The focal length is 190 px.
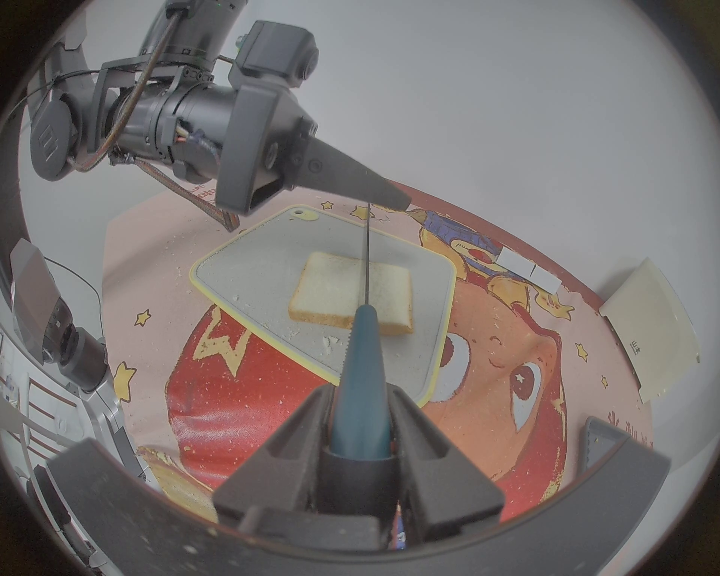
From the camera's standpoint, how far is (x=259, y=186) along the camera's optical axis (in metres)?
0.068

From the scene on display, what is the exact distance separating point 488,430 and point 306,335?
0.148 meters

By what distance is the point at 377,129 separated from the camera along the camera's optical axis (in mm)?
404

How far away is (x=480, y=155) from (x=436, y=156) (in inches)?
3.80

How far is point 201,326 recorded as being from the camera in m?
0.136

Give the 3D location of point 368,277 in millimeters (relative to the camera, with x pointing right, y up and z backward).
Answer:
(8, 10, -180)

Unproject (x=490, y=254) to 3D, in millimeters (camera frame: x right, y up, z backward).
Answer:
(212, 54, -278)

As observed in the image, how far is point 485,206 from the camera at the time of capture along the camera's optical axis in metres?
0.370

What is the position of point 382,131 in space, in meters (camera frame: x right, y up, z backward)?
(0.057, 0.388, -0.400)

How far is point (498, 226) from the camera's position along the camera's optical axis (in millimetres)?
373

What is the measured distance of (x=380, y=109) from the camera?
368mm

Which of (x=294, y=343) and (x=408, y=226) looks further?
(x=408, y=226)

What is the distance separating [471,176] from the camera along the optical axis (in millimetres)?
352

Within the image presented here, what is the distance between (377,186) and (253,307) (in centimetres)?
13.6

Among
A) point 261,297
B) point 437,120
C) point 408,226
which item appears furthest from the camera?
point 437,120

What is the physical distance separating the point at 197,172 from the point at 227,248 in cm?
14.1

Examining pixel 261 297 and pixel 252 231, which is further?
pixel 252 231

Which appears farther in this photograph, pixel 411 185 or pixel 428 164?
pixel 411 185

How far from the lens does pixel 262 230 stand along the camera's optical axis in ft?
0.772

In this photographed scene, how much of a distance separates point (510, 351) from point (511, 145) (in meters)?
0.391

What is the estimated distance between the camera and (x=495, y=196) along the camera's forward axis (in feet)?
1.130

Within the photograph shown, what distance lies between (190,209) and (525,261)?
565 mm

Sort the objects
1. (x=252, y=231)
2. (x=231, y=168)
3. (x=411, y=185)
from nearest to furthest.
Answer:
(x=231, y=168) < (x=252, y=231) < (x=411, y=185)
